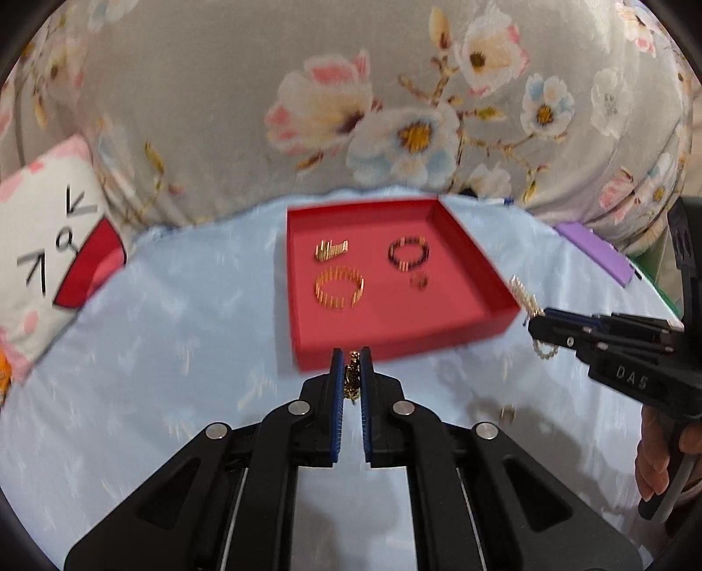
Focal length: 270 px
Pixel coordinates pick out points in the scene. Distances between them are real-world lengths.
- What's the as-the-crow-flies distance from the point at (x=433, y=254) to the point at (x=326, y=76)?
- ~13 in
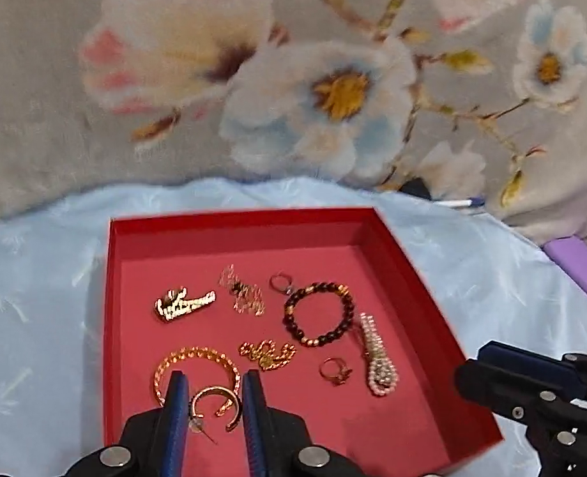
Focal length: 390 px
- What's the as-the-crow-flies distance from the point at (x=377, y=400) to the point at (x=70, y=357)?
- ~9 in
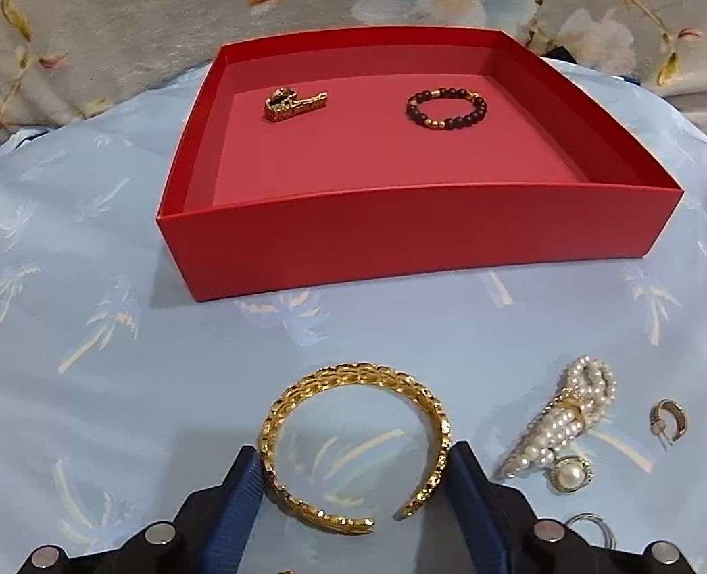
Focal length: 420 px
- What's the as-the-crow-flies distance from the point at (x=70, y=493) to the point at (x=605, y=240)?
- ~10 in
